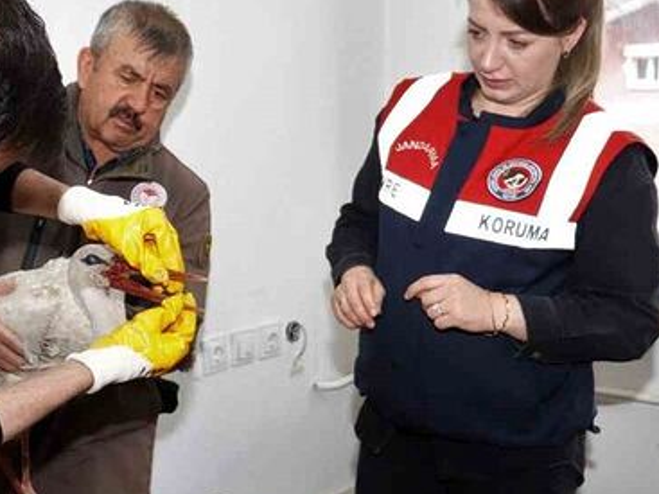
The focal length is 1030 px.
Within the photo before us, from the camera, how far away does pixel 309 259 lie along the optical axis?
2.90 m

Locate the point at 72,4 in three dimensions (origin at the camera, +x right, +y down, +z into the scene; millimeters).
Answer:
(-526, -498, 2102)

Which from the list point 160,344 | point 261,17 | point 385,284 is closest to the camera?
point 160,344

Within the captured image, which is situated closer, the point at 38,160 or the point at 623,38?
the point at 38,160

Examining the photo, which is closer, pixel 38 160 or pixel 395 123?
pixel 38 160

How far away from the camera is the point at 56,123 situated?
3.65 feet

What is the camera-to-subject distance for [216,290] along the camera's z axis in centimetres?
255

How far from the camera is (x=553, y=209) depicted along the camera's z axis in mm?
1683

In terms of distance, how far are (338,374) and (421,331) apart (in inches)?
52.2

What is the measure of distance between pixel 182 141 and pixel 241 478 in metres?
0.91

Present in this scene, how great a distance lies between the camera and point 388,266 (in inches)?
71.3

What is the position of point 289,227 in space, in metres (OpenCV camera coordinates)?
(-0.11, -0.05, 2.81)

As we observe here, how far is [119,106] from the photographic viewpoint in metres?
1.76

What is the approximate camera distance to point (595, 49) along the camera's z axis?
1762 millimetres

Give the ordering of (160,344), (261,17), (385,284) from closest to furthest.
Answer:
(160,344)
(385,284)
(261,17)

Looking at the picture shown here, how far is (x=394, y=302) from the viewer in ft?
5.83

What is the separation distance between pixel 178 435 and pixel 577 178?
120cm

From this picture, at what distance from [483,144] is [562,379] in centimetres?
40

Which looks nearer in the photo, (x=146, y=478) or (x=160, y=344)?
(x=160, y=344)

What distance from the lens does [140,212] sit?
146 cm

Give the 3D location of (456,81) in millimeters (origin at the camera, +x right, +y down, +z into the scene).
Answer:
(218, -287, 1875)

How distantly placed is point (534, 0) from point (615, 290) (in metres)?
0.46

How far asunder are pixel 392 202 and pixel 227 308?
88 centimetres
